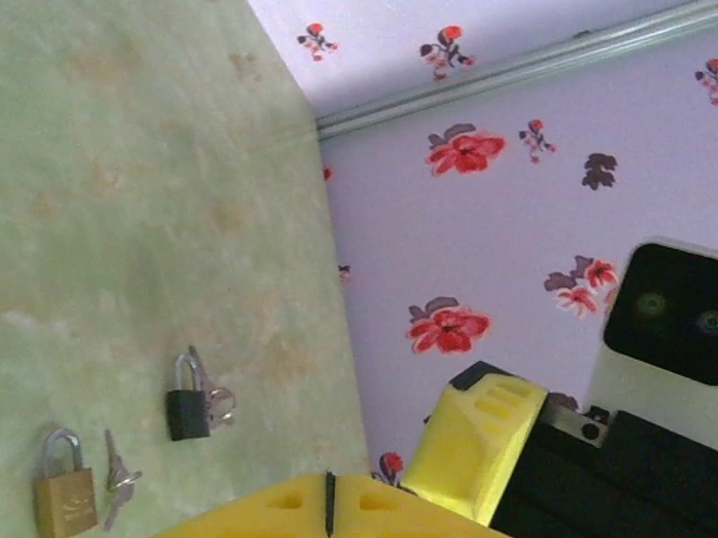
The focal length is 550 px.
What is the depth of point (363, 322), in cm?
82.8
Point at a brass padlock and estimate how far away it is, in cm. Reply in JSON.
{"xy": [65, 495], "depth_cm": 21.4}
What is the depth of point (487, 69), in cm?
82.1
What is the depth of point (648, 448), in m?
0.180
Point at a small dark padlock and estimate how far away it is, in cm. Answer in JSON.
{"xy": [184, 403], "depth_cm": 30.8}
